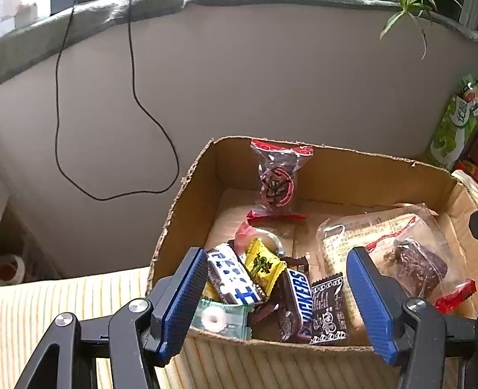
depth of the yellow packet seen at [262, 263]
Use cm. Answer: 19
What distance separates the blue-white wrapper seen at [231, 276] from the camera in cm? Answer: 19
How far away does the open cardboard box seen at [194, 171] sit from the point where this was shot in cm? Answer: 21
Give me the depth of the spot at [379, 7]. Use cm. Answer: 37
how far away is the green snack bag seen at [461, 121] from the camera in this shot
Use cm. Answer: 56
Depth estimate for the red-sealed bag seen at [280, 175], please. Use cm. Answer: 22
Estimate the camera's range to the spot at [272, 154]. Use cm. Answer: 23
Tell me if the mint packet seen at [221, 317] is nearer to the camera than 10 cm. (Y/N) Answer: N
